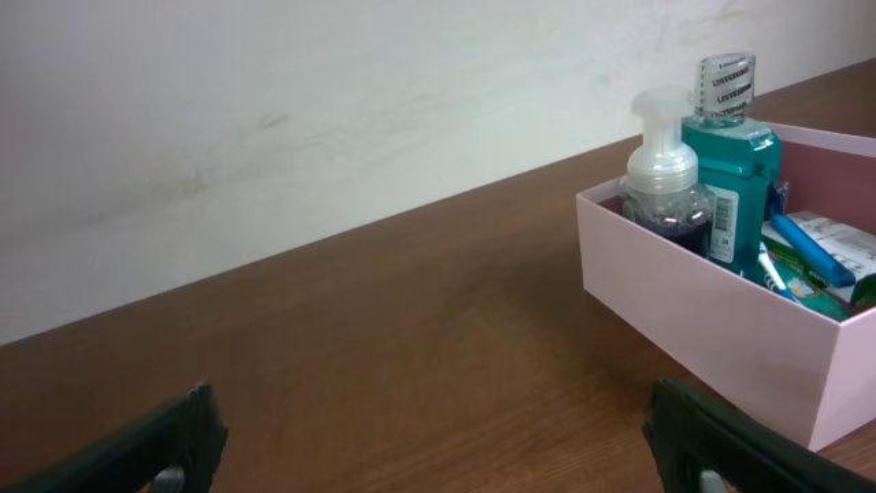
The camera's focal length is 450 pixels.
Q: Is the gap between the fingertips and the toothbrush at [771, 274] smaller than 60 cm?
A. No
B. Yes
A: B
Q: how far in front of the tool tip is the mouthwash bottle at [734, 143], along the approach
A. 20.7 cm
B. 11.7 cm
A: A
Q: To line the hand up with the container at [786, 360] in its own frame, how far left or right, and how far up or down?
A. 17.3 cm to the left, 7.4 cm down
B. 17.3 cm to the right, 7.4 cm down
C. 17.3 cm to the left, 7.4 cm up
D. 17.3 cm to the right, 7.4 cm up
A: B
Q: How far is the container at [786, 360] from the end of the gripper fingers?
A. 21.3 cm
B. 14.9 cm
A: A
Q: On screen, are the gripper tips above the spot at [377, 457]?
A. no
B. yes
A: B
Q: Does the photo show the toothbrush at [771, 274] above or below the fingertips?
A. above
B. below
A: A
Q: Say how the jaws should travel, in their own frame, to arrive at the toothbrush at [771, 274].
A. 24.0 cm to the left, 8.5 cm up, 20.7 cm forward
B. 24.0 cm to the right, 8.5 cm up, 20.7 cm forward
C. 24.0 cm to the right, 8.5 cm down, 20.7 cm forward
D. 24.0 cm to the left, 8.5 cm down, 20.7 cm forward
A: C
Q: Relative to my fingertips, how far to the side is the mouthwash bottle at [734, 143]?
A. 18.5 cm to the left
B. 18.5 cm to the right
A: B
